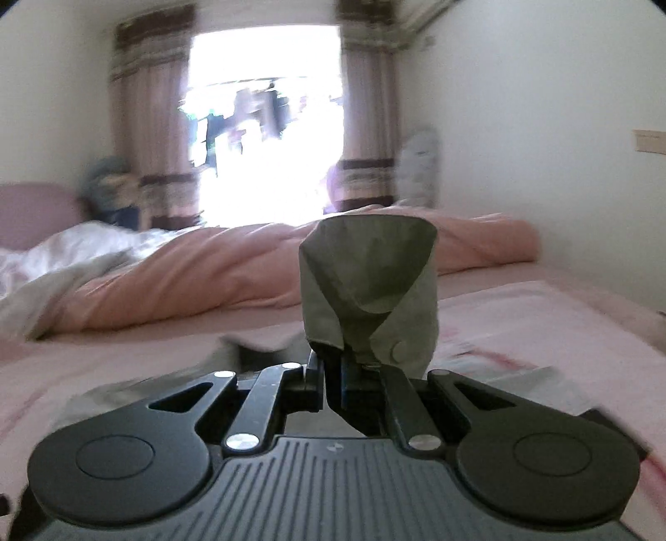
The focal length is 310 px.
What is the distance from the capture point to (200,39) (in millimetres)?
1767

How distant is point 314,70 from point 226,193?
1.381 meters

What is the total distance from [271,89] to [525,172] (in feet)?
7.329

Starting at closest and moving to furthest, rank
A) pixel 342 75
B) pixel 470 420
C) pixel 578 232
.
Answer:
pixel 470 420
pixel 578 232
pixel 342 75

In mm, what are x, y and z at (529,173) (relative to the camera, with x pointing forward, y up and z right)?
(1267, 557, 976)

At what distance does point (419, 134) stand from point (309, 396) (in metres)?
2.455

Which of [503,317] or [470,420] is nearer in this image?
[470,420]

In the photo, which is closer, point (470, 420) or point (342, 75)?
point (470, 420)

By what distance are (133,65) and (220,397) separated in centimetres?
287.4

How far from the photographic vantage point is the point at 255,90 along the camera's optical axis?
2337mm

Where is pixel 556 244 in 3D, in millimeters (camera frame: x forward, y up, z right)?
(1175, 183, 1032)

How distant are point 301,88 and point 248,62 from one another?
559mm

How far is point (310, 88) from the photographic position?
2401mm

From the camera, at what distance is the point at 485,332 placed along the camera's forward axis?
45.1 centimetres

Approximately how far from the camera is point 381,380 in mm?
88

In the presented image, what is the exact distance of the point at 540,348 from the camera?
1.262ft

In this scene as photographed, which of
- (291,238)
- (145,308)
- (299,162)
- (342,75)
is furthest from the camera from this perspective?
(299,162)

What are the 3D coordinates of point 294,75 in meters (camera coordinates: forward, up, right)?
(2.313, 1.877, -0.383)

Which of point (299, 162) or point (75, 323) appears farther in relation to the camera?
point (299, 162)

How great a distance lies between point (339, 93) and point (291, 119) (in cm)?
60.4

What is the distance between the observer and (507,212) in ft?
4.890

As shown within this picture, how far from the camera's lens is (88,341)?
1.595 ft

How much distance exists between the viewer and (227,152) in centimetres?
258.1
